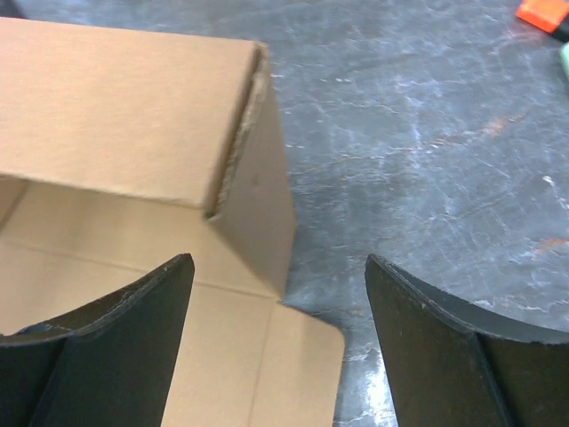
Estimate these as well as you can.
Operator: Panning which way, left or right, would be sensible if you want the orange marker at [548, 15] centred in the shot?
Robot: right
Operator: Does moving the orange marker at [548, 15] to the image centre require decreasing its x-coordinate?
Robot: yes
Operator: Would the corrugated brown paper box at [143, 155] be right of centre in a horizontally flipped copy of this image?
Robot: yes
